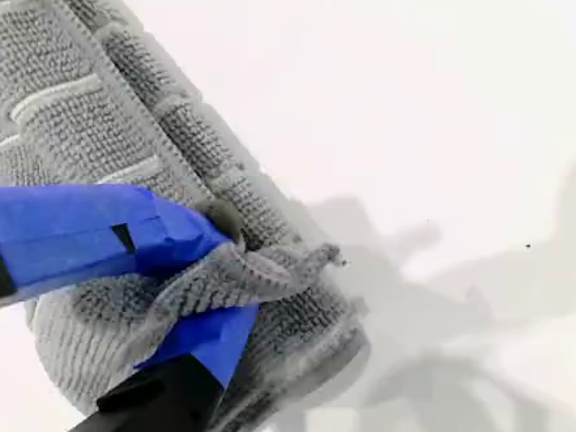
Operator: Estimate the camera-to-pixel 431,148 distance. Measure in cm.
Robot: 16.0 cm
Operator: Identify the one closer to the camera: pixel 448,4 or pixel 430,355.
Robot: Pixel 448,4
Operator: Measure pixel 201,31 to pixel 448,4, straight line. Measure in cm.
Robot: 7.1 cm
